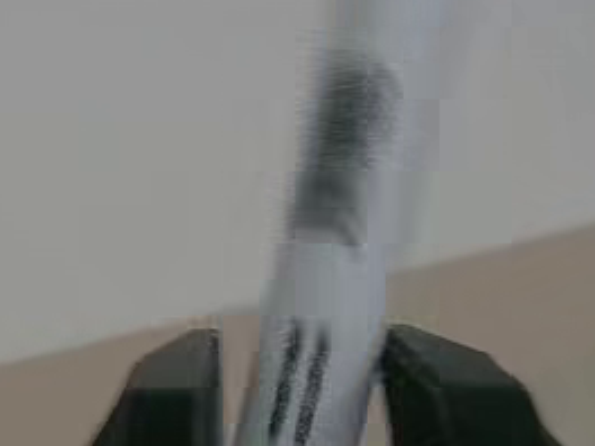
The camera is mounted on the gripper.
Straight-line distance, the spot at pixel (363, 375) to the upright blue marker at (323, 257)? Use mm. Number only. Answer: 14
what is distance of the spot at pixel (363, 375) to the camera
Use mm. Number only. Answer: 97
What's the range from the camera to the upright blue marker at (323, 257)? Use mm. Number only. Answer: 95
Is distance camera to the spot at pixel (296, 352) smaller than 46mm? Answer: No.
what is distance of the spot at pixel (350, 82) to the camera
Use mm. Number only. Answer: 97
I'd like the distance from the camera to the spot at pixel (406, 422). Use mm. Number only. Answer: 86
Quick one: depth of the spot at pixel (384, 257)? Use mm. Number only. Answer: 97
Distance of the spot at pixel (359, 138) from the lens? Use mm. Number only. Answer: 96
